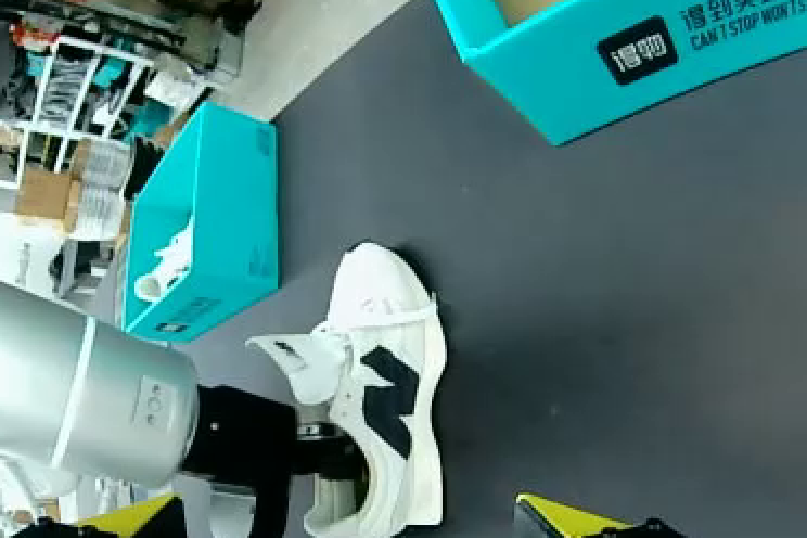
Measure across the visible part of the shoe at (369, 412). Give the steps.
Actual size ~ 24.5 cm
Opposite edges: (332, 287), (404, 528)
Size in pixels = sqrt((404 - 332)**2 + (528 - 287)**2) = 252 px
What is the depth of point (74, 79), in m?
2.63
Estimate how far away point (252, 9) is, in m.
2.85
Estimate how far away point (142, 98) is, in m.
3.24
